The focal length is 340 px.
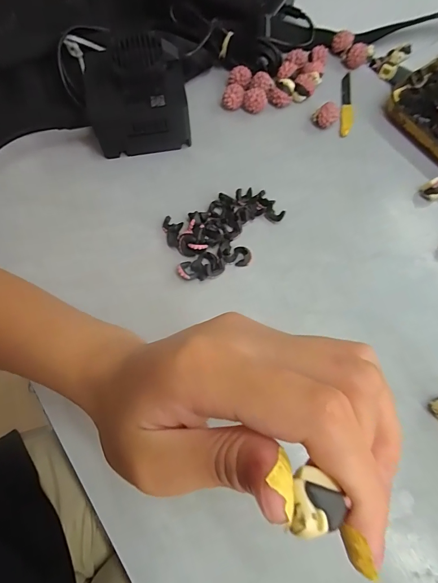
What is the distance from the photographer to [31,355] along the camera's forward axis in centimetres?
16.5

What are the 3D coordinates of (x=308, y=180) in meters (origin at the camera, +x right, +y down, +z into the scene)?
(0.075, -0.093, 0.288)

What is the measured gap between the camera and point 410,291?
0.26 metres

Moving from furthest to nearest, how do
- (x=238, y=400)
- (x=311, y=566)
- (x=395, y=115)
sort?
(x=395, y=115) > (x=311, y=566) > (x=238, y=400)

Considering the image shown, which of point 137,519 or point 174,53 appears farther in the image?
point 174,53

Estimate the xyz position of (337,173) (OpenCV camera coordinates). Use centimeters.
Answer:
(10.1, -10.0, 29.2)

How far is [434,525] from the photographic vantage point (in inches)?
8.00

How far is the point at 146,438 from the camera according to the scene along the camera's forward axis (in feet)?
0.36

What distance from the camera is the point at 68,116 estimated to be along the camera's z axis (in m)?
0.30

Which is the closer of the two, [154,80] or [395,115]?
[154,80]

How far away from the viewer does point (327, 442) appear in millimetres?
85

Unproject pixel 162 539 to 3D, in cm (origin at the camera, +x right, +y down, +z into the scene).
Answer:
(-3.3, 14.6, 20.2)

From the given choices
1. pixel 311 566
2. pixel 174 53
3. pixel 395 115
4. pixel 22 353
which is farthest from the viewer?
pixel 395 115

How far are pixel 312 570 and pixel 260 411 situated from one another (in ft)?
0.56

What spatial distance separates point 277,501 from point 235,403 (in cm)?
2.5

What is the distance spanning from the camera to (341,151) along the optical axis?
302 millimetres

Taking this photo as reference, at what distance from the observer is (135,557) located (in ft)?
0.65

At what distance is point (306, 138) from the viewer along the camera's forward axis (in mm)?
311

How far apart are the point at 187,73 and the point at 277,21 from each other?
0.366 feet

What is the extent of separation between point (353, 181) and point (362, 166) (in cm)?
1.8

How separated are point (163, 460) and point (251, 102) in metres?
0.30

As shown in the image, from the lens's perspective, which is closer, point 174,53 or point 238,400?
point 238,400

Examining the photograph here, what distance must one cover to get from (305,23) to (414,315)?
1.032ft
